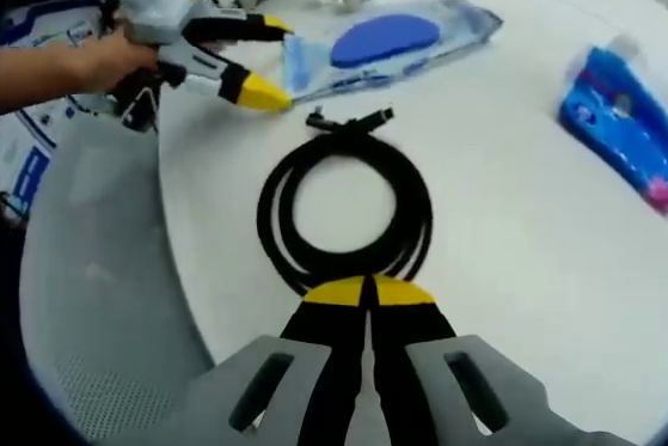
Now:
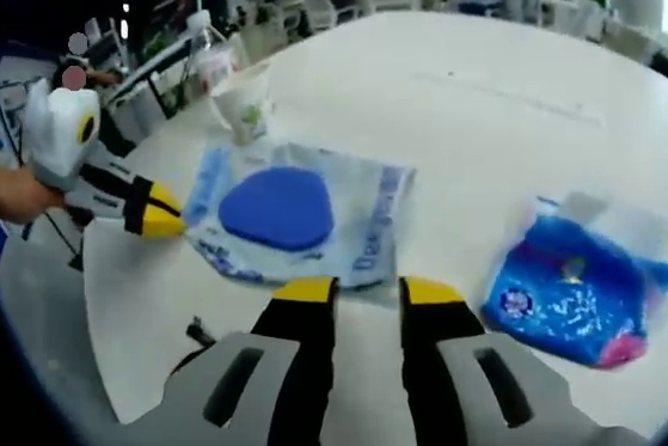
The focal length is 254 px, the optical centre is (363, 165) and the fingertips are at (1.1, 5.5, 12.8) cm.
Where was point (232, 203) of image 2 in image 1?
[347, 41]
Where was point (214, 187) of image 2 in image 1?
[323, 43]
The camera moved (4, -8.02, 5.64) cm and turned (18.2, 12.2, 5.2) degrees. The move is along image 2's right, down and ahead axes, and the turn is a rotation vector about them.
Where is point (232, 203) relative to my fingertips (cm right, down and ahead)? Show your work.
Same point in image 1: (347, 41)
Lens distortion: too large to triangulate
Depth by eye ~ 20.4 cm
Right of the camera ~ -11.8 cm
Down from the camera ~ 3.4 cm
Offset = (right, down, depth) - fingertips = (-11.8, 3.4, 20.4) - (1.1, 5.5, 12.8) = (-12.9, -2.1, 7.6) cm
Would the fingertips close on that exact spot? no
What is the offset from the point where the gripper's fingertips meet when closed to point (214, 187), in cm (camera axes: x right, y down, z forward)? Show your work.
Same point in image 1: (323, 43)
Lens distortion: too large to triangulate
Depth by eye ~ 22.4 cm
Right of the camera ~ -15.1 cm
Down from the camera ~ 2.1 cm
Offset = (right, down, depth) - fingertips = (-15.1, 2.1, 22.4) - (1.1, 5.5, 12.8) = (-16.2, -3.4, 9.6) cm
Would the fingertips close on that exact spot? no
